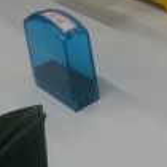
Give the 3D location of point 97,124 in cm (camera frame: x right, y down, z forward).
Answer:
(1.0, 2.7, 22.8)

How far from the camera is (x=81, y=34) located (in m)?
0.221

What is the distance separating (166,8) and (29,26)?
0.615ft

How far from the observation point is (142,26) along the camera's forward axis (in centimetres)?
34.5

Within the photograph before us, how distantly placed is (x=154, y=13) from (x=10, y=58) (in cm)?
15.6

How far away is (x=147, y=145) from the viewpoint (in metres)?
0.206

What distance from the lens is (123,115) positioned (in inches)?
9.17

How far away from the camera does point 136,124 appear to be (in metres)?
0.223

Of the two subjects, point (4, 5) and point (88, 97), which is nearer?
point (88, 97)

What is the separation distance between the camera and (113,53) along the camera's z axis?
1.004ft

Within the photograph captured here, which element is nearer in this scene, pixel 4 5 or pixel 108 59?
pixel 108 59

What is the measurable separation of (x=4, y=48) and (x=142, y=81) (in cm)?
13.7

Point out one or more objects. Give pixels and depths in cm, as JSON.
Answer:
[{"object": "blue box", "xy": [61, 59], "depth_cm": 22.5}]

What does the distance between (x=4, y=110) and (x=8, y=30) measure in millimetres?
130

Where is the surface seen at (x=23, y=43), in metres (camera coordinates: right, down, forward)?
(-0.053, -0.036, 0.338)

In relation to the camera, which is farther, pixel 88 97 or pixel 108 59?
pixel 108 59

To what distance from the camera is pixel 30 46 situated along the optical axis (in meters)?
0.250

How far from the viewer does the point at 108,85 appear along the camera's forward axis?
10.46 inches
